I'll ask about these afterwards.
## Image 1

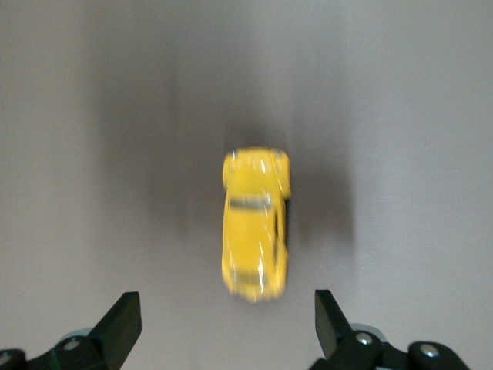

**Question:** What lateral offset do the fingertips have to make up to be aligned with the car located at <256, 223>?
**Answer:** right: 16 millimetres

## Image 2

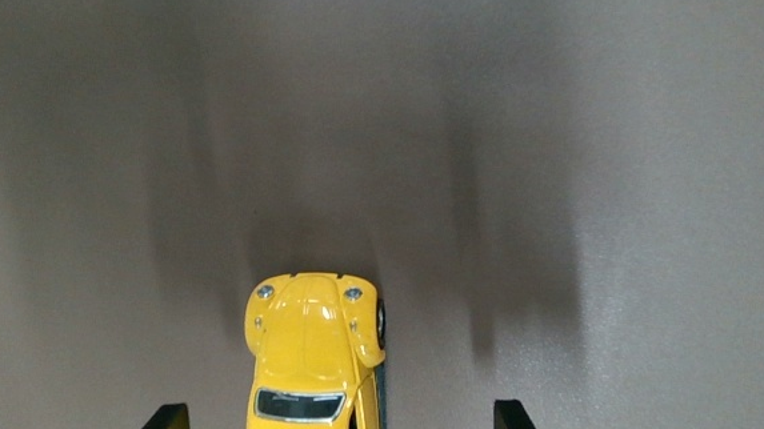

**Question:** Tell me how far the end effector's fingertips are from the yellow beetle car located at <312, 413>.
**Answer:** 16 millimetres

